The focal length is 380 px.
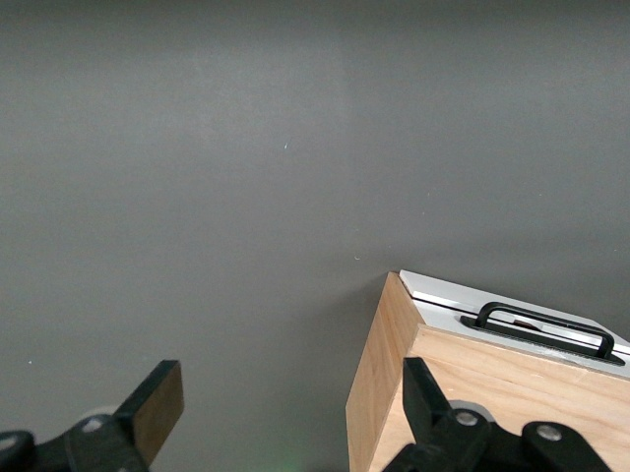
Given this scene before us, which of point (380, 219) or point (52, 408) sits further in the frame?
point (52, 408)

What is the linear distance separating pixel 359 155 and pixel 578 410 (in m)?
0.412

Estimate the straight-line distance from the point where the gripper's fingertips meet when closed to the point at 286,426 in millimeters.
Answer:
563

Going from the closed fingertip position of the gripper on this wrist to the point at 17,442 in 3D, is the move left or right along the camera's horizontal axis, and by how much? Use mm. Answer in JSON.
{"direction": "left", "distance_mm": 68}

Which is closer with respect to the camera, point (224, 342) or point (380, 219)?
point (380, 219)

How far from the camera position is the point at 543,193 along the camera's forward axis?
57.2 centimetres

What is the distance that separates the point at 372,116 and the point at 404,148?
66 millimetres

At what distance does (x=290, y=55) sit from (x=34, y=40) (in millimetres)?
366

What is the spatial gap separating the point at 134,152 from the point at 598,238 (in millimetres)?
720

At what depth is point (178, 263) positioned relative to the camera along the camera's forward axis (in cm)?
60.4

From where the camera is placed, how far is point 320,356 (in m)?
0.633

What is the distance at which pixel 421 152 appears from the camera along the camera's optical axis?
563mm

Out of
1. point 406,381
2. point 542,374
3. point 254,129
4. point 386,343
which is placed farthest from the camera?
point 254,129

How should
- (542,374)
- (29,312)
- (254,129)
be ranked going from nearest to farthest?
1. (542,374)
2. (254,129)
3. (29,312)

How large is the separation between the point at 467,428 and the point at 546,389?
1.270ft

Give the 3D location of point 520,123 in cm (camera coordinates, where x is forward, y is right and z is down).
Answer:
(55.2, 29.5, -17.1)

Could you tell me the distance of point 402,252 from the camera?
59.5 cm

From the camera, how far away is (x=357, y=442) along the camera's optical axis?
0.517 meters

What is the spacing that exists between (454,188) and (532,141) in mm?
130

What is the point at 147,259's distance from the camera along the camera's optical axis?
0.603 m

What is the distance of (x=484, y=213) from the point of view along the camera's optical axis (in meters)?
0.580

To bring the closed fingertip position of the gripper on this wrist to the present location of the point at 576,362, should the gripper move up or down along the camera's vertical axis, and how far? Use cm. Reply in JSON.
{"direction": "down", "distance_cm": 7.2}

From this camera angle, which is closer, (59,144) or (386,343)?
(386,343)

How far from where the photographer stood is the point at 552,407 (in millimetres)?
413

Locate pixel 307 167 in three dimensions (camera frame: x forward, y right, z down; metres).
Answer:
(0.570, -0.016, -0.108)

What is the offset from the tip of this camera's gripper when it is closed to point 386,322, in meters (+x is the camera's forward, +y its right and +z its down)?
(0.377, 0.107, 0.054)

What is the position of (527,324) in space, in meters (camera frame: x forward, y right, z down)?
(0.470, 0.259, 0.105)
